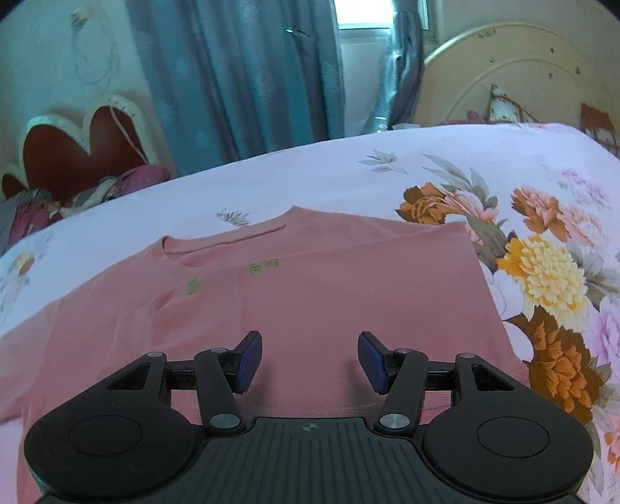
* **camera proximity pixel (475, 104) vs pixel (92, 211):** Pixel (92, 211)
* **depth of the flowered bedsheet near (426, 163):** 0.387 m
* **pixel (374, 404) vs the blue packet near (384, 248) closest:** No blue packet in this image
